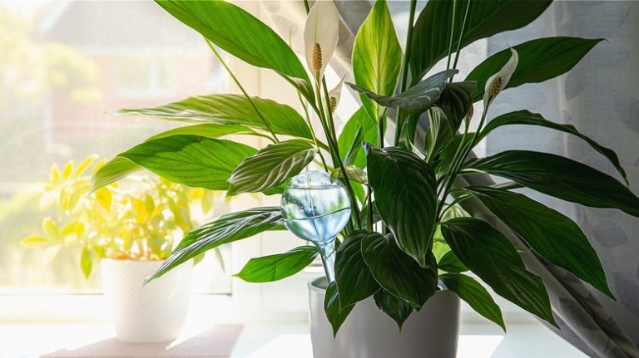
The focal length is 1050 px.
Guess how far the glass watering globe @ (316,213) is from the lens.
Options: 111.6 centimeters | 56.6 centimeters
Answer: 111.6 centimeters
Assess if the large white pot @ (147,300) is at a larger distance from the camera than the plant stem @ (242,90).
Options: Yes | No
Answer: Yes
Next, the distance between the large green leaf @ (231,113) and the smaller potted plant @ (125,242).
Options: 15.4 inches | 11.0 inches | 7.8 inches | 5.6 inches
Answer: 15.4 inches
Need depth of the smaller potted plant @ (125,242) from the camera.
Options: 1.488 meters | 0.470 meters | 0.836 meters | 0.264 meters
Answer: 1.488 meters
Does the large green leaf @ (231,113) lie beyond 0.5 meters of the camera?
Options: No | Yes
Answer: Yes
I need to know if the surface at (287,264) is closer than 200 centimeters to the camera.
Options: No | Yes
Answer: Yes
